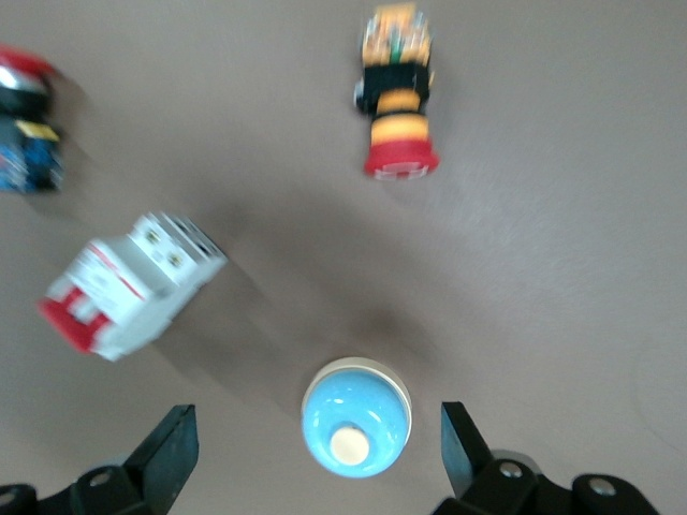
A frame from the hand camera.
the breaker @ (122, 290) lateral position vs fingertips:
Left: 9.3 cm
jaw tips to the breaker @ (122, 290) forward along the gripper's pointing direction:
3.6 cm
wrist image vertical delta from the gripper axis to the breaker @ (122, 290):
Up: 4.1 cm
